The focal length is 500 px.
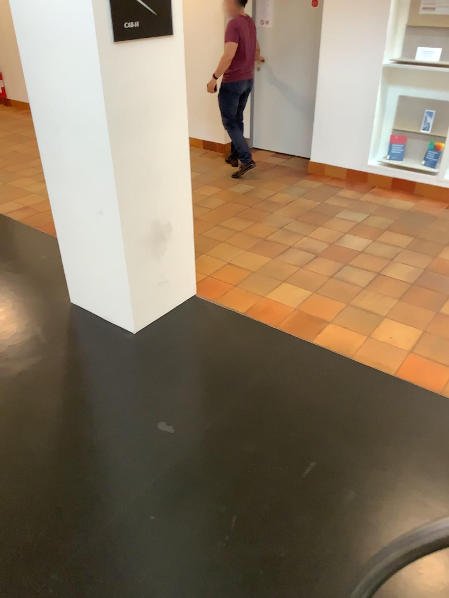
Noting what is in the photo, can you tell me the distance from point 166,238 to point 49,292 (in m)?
1.06

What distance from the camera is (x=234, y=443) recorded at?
2314 mm

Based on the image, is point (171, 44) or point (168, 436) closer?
point (168, 436)

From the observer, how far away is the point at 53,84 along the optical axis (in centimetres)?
248

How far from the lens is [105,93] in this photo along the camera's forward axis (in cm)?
235

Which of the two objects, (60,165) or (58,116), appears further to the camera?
(60,165)

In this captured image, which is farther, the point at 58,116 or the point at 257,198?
the point at 257,198

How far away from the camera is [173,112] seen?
8.85 ft

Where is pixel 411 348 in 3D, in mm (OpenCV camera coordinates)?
(1095, 324, 2891)

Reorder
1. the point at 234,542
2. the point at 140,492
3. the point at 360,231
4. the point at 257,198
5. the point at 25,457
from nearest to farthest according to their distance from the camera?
the point at 234,542 → the point at 140,492 → the point at 25,457 → the point at 360,231 → the point at 257,198

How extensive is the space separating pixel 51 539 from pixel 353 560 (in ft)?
3.75

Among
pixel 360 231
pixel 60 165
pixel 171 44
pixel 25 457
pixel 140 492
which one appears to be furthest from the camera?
pixel 360 231

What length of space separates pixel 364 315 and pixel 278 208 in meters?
1.85

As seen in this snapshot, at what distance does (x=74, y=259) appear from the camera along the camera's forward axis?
10.1 ft

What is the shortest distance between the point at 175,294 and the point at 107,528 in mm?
1617

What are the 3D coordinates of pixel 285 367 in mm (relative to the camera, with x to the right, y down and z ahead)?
(346, 416, 2779)

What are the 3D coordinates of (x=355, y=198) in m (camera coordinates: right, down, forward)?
(1.32, -0.94, 4.96)

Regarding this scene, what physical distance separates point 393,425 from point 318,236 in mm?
2125

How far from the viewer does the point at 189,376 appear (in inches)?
107

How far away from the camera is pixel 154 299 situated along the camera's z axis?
308 cm

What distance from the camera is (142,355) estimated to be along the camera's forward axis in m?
2.88

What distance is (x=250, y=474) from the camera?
7.11 feet

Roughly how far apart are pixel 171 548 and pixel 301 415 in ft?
2.96
